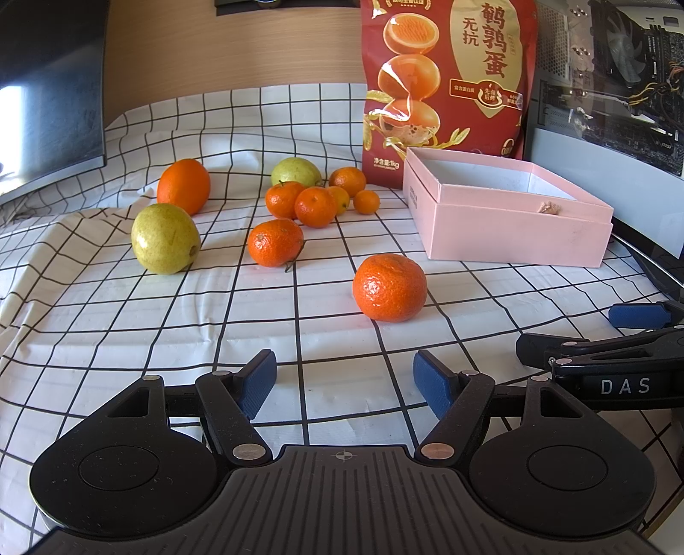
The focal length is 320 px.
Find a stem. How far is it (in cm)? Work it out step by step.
Location: (289, 267)
Endpoints: (285, 271), (305, 244)
Apparent size = sqrt((305 - 285)^2 + (271 - 244)^2) = 34 px
True size: about 2.7 cm
Depth = focal length * true size / apparent size = 320 * 2.7 / 34 = 25.4 cm
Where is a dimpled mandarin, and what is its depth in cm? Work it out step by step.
Location: (389, 286)
Endpoints: (352, 287), (427, 287)
Apparent size = 427 - 352 = 75 px
True size: about 4.5 cm
Depth = focal length * true size / apparent size = 320 * 4.5 / 75 = 19.2 cm
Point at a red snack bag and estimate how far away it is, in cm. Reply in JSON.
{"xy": [444, 77], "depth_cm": 35.6}
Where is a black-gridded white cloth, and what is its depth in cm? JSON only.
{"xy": [128, 324], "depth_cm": 19.5}
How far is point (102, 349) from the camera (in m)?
0.171
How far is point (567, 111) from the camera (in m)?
0.384
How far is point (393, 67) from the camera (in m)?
0.366
